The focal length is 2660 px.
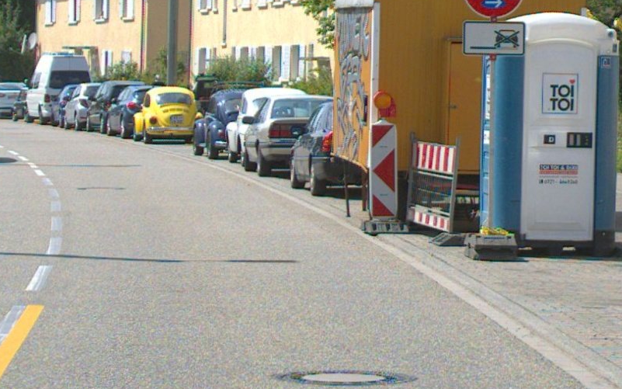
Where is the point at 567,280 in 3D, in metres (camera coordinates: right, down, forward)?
(2.15, 0.72, 22.34)

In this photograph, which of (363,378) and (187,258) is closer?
(363,378)

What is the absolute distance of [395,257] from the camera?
25.1m

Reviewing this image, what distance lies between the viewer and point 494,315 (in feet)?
61.5

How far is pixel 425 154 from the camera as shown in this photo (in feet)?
96.9

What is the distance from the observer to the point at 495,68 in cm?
2916

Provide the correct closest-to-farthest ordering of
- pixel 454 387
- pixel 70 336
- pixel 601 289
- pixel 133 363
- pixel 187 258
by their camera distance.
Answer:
1. pixel 454 387
2. pixel 133 363
3. pixel 70 336
4. pixel 601 289
5. pixel 187 258

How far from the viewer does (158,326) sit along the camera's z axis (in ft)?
58.0

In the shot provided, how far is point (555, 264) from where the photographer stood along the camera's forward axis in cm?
2441

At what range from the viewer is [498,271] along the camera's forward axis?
23.2 meters

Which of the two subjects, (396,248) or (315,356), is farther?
(396,248)

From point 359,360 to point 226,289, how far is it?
17.1 feet

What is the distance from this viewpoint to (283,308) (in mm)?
19257

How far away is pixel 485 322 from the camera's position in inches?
721

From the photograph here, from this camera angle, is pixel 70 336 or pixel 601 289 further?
pixel 601 289

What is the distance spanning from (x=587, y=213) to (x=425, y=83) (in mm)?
4510

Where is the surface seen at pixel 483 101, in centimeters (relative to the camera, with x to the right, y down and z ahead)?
(162, -87, 2502)

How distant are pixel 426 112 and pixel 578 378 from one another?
587 inches

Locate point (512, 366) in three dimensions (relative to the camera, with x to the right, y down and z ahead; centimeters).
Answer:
(116, 99, 1539)

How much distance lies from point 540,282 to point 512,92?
7.40 metres

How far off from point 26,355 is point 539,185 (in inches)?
410

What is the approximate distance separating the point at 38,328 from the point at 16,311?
134 cm

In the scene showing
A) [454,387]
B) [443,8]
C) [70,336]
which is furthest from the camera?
[443,8]
